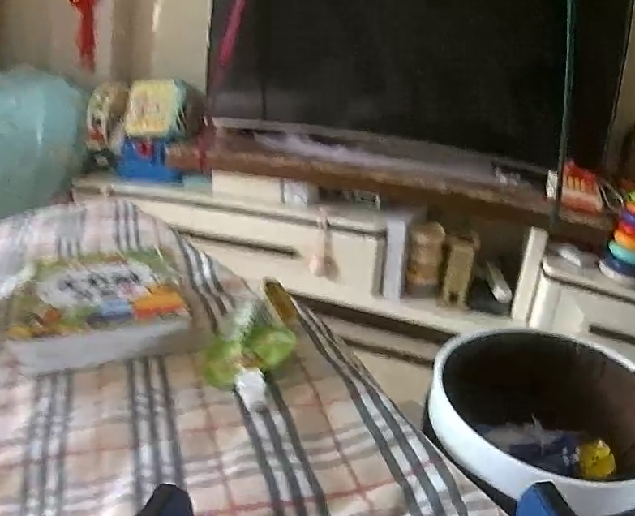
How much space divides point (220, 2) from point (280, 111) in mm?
409

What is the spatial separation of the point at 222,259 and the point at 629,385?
4.079 feet

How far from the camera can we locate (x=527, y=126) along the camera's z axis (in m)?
1.217

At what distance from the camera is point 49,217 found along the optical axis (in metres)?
0.654

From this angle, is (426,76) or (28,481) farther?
(426,76)

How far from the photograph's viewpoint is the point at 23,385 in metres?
0.338

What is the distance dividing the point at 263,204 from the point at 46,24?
155.6 cm

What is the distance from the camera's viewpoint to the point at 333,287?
1.360 m

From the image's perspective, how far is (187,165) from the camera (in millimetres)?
1449

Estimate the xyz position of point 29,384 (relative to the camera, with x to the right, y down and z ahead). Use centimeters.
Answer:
(-23.1, 8.9, 34.0)

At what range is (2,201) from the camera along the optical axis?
1.434m

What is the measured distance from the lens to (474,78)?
1.229m

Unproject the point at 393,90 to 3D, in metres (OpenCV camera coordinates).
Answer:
(0.203, -0.476, 1.337)

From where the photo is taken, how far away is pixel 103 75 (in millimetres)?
1770

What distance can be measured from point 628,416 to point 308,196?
3.672ft

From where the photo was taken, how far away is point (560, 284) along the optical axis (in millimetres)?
1104

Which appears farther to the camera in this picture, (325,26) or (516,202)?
(325,26)

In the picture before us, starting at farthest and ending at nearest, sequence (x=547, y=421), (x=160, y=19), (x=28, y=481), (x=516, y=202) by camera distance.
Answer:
(x=160, y=19), (x=516, y=202), (x=547, y=421), (x=28, y=481)

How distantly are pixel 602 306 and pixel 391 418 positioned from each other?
3.241 feet

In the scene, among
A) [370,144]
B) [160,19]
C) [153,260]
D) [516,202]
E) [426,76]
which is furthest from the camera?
[160,19]

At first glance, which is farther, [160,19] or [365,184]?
[160,19]

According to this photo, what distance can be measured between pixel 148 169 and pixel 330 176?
0.651 meters

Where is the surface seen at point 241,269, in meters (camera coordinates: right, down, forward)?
(-0.222, 0.031, 1.454)
